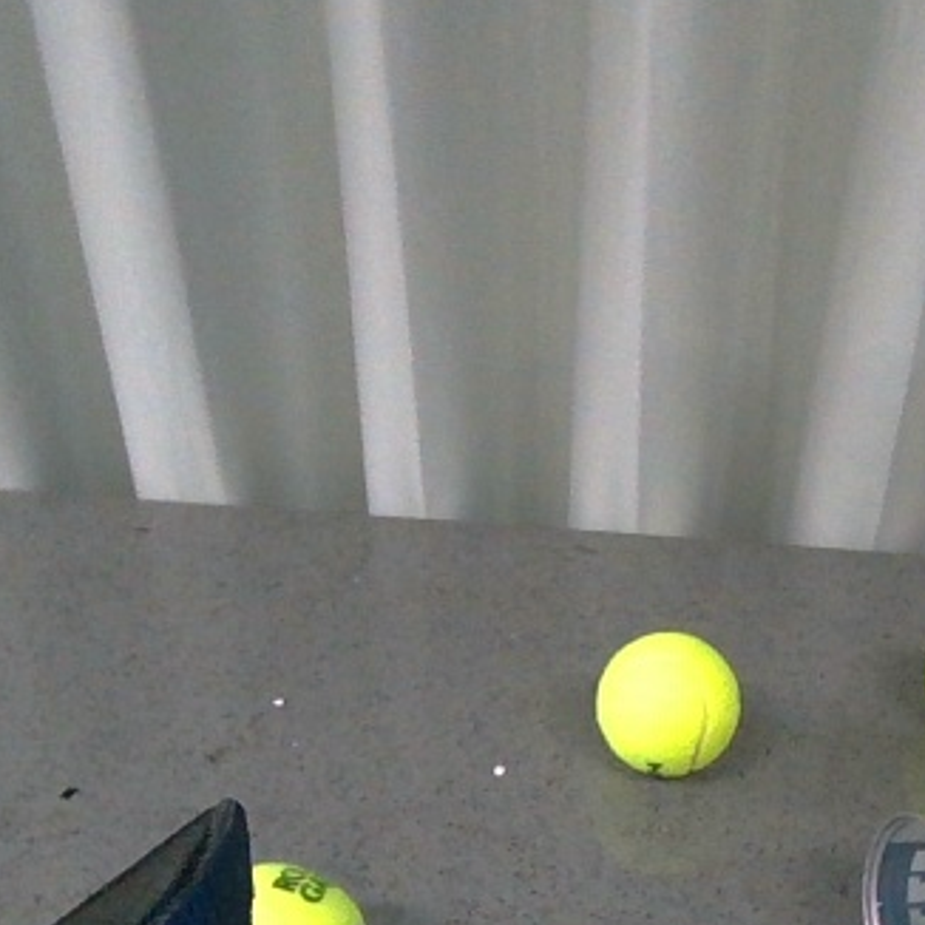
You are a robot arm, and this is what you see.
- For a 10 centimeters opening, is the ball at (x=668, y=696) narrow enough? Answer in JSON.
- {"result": true}
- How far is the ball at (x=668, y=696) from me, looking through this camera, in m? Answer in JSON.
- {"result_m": 0.505}
